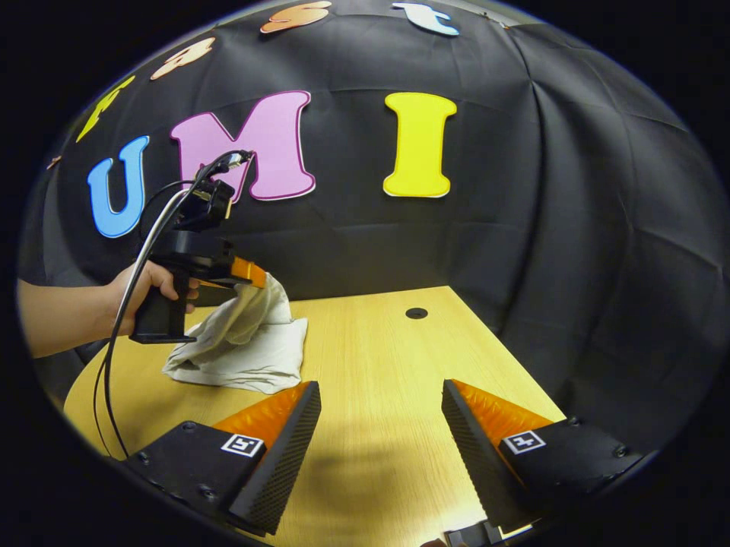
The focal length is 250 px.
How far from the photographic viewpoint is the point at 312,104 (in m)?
0.404

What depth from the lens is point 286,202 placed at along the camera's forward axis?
1.705 feet

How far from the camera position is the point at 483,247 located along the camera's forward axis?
607 millimetres

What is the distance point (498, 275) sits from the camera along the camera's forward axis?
62.0 centimetres

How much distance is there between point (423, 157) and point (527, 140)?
0.948ft

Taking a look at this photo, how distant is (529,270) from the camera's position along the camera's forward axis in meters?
0.545

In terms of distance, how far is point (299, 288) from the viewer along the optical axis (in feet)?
2.144

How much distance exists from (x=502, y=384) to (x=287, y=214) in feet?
1.929

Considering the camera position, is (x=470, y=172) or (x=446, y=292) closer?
(x=470, y=172)

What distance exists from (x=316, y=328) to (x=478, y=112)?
0.712 m

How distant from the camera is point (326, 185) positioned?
50.9 cm

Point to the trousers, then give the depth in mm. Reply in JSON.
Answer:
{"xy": [242, 353], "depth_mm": 424}

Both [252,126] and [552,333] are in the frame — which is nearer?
[252,126]

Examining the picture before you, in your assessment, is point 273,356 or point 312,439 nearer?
point 312,439

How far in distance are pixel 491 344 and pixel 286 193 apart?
573 mm

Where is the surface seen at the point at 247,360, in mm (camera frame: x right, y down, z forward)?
(-232, 191, 409)

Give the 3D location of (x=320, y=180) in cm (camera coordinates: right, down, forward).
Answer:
(-10.0, -23.6, 50.1)

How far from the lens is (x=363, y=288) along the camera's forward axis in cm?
66.9
